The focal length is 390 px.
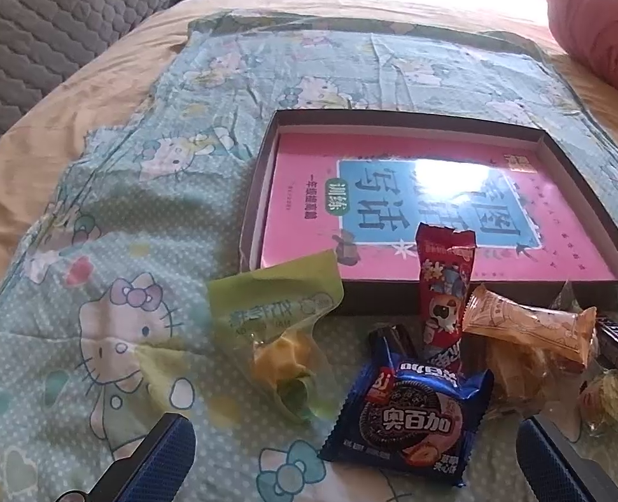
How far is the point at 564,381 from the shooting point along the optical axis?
19.0 cm

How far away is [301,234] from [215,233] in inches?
2.77

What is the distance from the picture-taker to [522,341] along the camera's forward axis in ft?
0.62

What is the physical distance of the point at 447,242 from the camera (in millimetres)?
214

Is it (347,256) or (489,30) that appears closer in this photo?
(347,256)

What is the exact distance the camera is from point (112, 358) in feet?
0.73

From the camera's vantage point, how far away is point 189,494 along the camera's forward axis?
16.8 cm

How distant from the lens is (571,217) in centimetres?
31.6

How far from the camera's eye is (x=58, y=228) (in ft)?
1.02

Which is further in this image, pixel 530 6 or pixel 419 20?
pixel 530 6

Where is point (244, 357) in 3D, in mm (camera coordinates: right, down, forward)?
(-37, 58, 212)

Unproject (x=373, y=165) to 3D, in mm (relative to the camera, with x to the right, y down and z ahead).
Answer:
(60, -83, 367)

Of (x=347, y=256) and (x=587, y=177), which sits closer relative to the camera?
(x=347, y=256)

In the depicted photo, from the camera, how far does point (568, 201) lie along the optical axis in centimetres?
33.2

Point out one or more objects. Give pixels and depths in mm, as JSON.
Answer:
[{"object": "red packet", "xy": [441, 284], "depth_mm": 205}, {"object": "green packet", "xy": [272, 308], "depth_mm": 221}, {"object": "blue Oreo pack", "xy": [408, 423], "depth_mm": 175}, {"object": "shallow dark box", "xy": [558, 188], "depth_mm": 349}]

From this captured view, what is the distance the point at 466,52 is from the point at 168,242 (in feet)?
2.03

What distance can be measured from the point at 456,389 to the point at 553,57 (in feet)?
2.87

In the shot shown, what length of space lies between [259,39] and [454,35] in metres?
0.37
